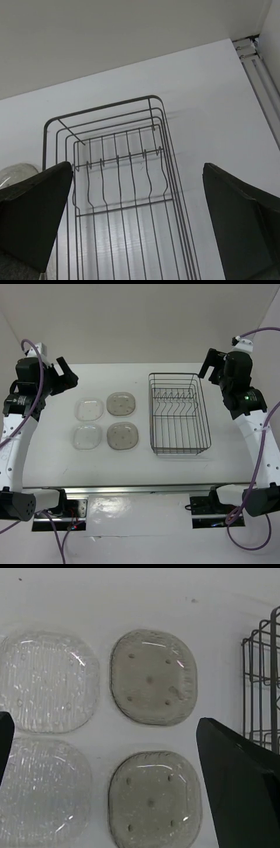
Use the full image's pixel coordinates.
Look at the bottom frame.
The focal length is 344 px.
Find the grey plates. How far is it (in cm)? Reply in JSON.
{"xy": [153, 677], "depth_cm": 52.4}
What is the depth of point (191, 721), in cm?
53.2
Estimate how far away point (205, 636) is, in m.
0.574
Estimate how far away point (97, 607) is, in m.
0.514
